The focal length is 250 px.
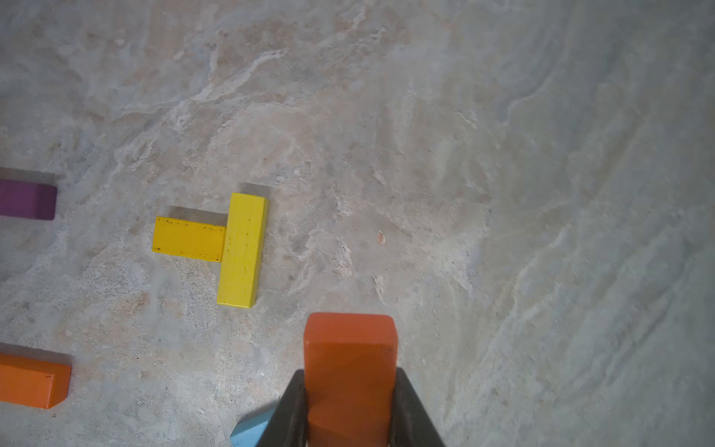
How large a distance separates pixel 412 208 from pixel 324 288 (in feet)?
0.35

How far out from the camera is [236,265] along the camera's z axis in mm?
214

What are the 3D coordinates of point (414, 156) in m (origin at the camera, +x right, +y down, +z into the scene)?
(0.062, -0.069, 0.231)

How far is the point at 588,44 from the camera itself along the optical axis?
0.23m

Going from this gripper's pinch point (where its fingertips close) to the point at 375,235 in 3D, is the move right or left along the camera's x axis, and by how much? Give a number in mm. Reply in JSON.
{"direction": "right", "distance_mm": 25}

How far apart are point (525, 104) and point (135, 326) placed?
1.332ft

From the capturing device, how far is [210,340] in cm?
22.8

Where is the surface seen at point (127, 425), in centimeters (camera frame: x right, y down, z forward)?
(-19.9, 15.9, 22.6)

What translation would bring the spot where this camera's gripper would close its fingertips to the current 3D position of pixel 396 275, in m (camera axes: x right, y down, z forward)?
(0.045, -0.018, 0.134)

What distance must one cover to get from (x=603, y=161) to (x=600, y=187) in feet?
0.07

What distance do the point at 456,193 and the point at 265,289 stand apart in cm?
19.4

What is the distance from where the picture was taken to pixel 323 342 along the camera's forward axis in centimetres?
7.6

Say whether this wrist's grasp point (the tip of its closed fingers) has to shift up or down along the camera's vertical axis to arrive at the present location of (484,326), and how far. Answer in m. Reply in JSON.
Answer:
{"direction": "down", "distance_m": 0.026}

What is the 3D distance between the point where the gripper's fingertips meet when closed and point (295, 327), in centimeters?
14.3

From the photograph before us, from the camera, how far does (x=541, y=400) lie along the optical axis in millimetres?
227

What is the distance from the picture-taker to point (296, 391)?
0.257 ft

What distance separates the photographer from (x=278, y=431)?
0.06m

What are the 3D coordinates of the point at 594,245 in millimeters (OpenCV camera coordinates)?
(229, 7, 230)

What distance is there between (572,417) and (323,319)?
0.29m

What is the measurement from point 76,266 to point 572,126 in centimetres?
47.3

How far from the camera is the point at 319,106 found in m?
0.23

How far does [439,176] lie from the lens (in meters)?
0.23
